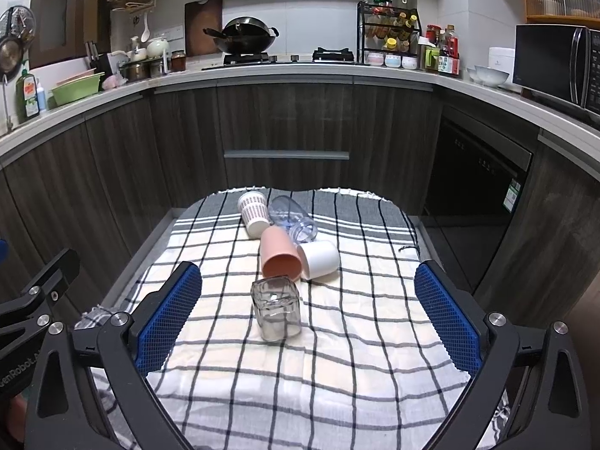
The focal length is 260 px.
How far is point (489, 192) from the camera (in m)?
0.681
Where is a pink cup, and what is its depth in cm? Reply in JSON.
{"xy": [281, 258], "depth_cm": 45.2}
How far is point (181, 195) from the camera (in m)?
1.359
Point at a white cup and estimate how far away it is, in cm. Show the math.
Position in the image: (319, 256)
Opposite edges: (314, 240), (323, 275)
Size in pixels = √((323 − 314)² + (275 − 240)²) = 36 px
Real size ≈ 6.6 cm
Distance = focal length × real size ÷ size in pixels = 260 × 6.6 ÷ 36 = 47.7 cm
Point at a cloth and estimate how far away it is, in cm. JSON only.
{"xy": [368, 375], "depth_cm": 29.5}
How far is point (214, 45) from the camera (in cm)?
145.5
